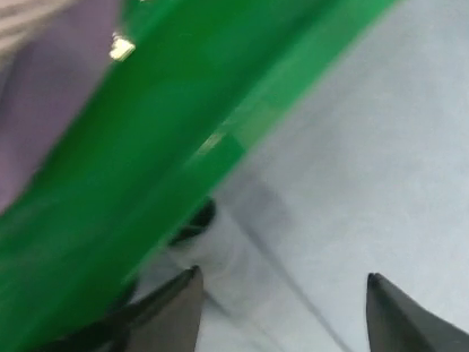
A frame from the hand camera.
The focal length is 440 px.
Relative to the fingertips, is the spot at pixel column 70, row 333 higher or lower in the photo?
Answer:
lower
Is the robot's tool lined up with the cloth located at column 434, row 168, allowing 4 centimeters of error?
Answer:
nope
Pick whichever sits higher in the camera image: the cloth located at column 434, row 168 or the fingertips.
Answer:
the cloth located at column 434, row 168
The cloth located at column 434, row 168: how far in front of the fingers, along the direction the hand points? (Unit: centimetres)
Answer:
roughly 10.1 centimeters
